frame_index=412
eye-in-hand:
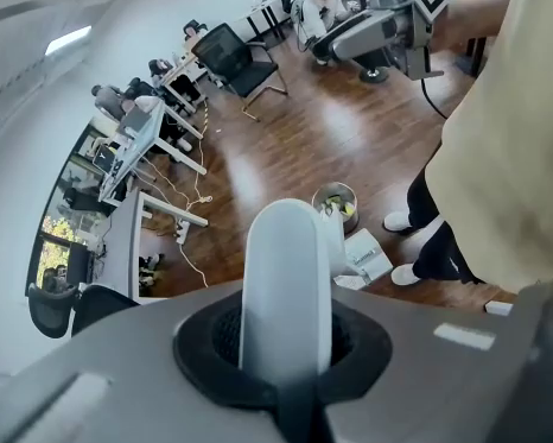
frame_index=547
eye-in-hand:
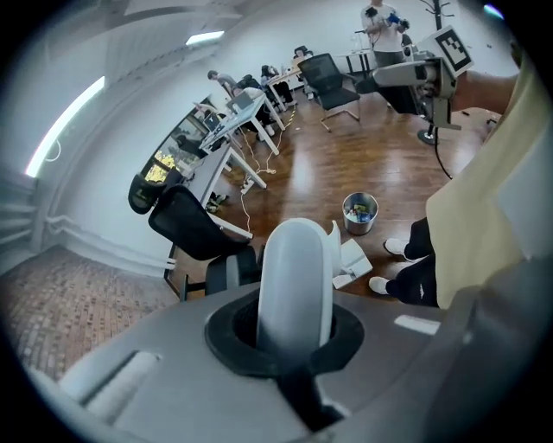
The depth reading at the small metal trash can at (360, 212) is 39.0 inches.
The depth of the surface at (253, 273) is 26.2 inches.
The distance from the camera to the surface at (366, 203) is 35.3 inches.
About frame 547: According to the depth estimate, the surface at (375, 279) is 30.0 inches from the camera.
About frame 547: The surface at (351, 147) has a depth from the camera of 52.4 inches.
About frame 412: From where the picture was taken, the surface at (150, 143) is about 51.0 inches away.
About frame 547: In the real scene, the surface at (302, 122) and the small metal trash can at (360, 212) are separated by 76.7 inches, point to point.
